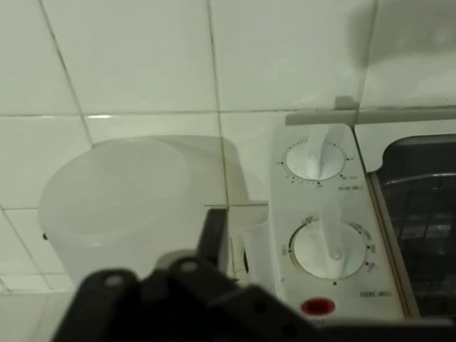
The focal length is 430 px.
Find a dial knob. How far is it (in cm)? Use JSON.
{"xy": [328, 245], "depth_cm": 22.6}
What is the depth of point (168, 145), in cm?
35.5
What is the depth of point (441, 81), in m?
0.332
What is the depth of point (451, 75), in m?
0.328
